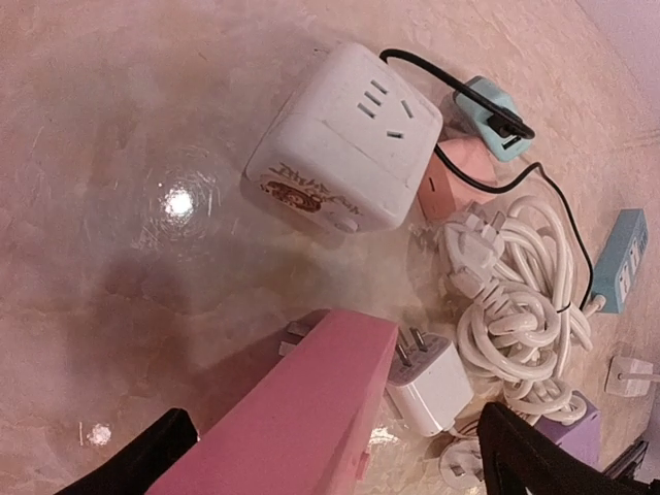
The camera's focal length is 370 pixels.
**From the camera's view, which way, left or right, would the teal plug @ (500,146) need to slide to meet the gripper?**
left

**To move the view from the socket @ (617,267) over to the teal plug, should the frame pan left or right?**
left

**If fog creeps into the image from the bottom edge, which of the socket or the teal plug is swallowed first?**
the socket

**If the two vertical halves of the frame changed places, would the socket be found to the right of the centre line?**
no

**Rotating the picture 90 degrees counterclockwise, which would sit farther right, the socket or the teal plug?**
the socket

